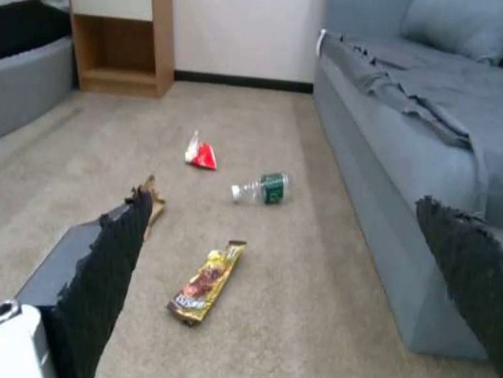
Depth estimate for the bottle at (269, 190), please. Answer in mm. 908
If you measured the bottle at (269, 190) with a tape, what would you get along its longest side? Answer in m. 0.163
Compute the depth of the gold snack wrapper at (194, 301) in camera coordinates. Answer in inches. 24.5
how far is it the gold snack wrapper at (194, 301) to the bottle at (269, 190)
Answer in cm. 37.0
